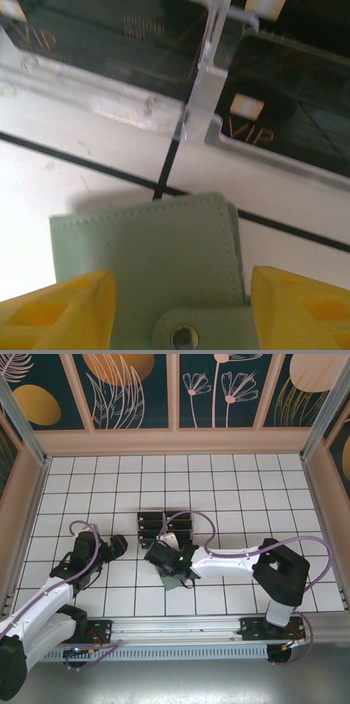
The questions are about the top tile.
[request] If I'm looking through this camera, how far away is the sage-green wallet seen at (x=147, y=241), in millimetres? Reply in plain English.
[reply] Seen from the camera, the sage-green wallet seen at (x=147, y=241) lies at a depth of 113 mm.
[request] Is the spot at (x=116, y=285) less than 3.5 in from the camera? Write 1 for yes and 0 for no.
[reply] 0
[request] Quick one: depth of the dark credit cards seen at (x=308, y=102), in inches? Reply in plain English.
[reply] The distance between the lens and the dark credit cards seen at (x=308, y=102) is 3.9 in.
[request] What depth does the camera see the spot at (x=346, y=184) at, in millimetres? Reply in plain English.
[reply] The estimated depth of the spot at (x=346, y=184) from the camera is 130 mm.
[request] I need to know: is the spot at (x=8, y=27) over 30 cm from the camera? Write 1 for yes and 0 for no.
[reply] 0
